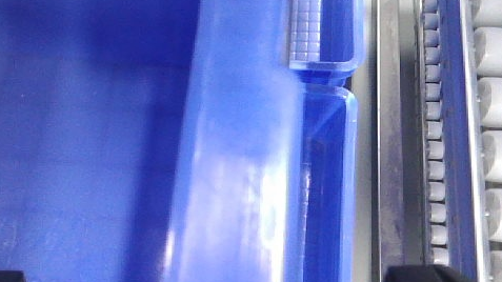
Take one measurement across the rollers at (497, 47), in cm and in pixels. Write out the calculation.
True size: about 3.2 cm
Opposite edges: (497, 27), (497, 76)
Size in pixels = 76 - 27 = 49 px
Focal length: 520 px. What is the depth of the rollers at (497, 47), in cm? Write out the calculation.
Distance = focal length * true size / size in pixels = 520 * 3.2 / 49 = 34.0 cm
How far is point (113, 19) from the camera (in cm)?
27.0
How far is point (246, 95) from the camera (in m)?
0.133
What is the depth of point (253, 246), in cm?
11.8
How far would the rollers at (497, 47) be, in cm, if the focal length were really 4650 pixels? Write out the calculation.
Distance = focal length * true size / size in pixels = 4650 * 3.2 / 49 = 303.7 cm
